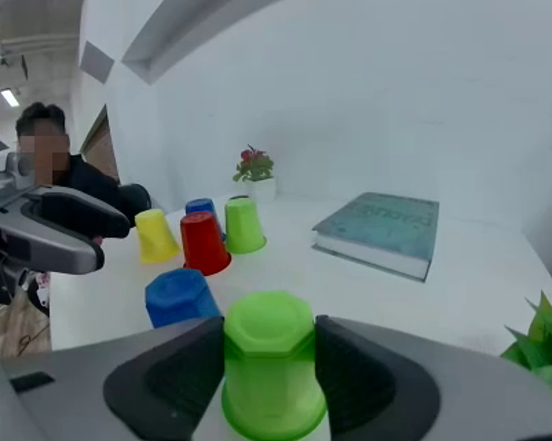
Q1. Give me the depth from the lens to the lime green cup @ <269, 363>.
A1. 9.5 cm

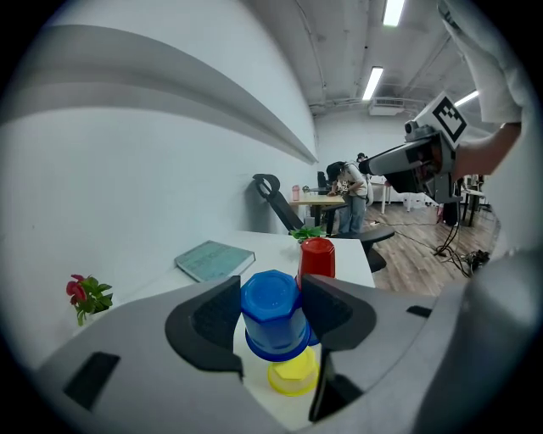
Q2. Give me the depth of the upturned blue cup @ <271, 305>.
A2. 8.2 cm

